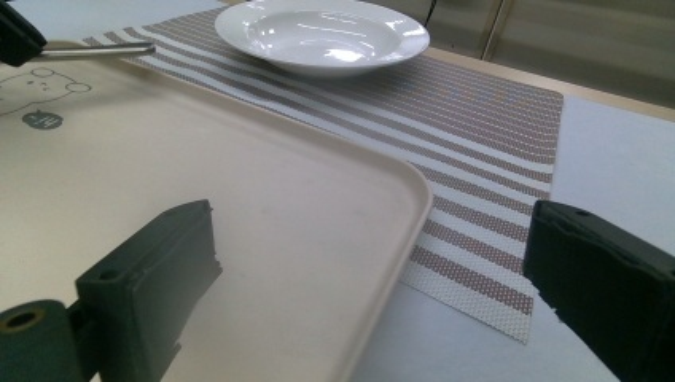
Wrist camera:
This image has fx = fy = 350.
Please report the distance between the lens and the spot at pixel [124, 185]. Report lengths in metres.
0.201 metres.

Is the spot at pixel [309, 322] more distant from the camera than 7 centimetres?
Yes.

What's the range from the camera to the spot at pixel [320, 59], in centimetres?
35.0 centimetres.

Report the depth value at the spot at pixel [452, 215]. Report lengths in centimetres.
20.4 centimetres.

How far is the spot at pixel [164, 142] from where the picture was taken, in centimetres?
23.3 centimetres.

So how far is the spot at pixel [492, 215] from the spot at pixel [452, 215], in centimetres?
2.5 centimetres.

